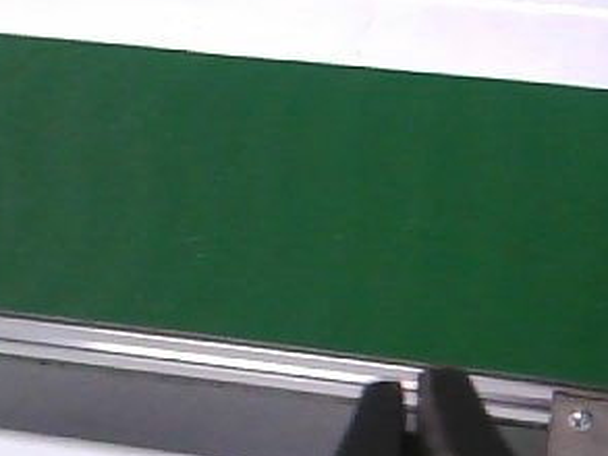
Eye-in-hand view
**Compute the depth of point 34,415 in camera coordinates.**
Roughly 37.2 centimeters from the viewpoint.

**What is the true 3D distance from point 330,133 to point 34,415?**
Straight line: 14.3 centimeters.

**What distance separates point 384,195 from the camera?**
Estimated at 35.0 centimeters.

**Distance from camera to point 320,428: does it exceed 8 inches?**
yes

